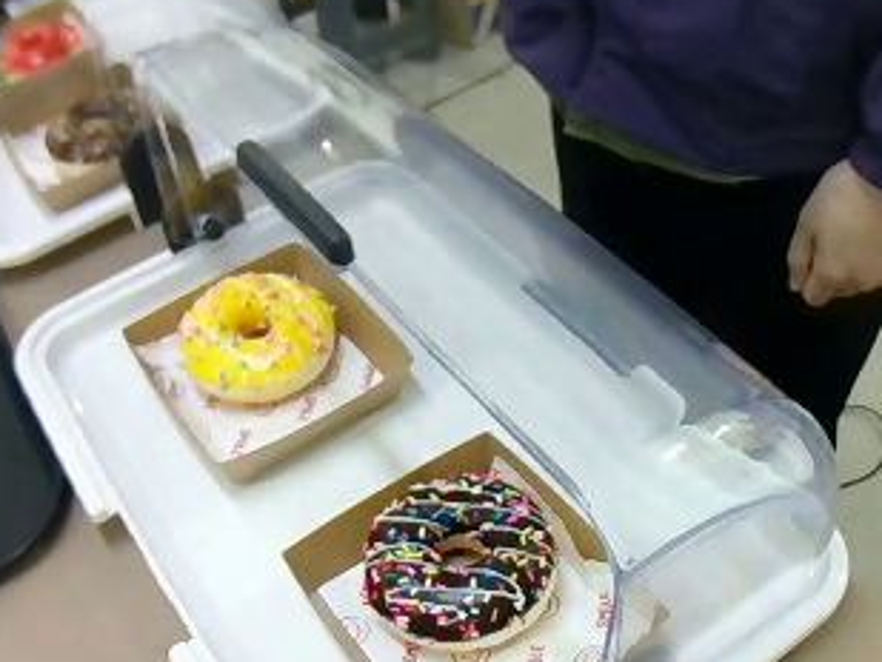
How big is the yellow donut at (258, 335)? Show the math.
Real size ≈ 9.3 cm
Edge pixels: (181, 338), (335, 338)
Apparent size = 335 - 181 = 154 px
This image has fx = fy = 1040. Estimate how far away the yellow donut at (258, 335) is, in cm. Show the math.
Depth = focal length * real size / apparent size = 1040 * 9.3 / 154 = 62.8 cm
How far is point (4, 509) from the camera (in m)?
0.553
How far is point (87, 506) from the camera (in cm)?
52.7
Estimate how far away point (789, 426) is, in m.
0.397
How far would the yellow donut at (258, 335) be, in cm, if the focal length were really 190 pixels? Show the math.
Depth = focal length * real size / apparent size = 190 * 9.3 / 154 = 11.5 cm
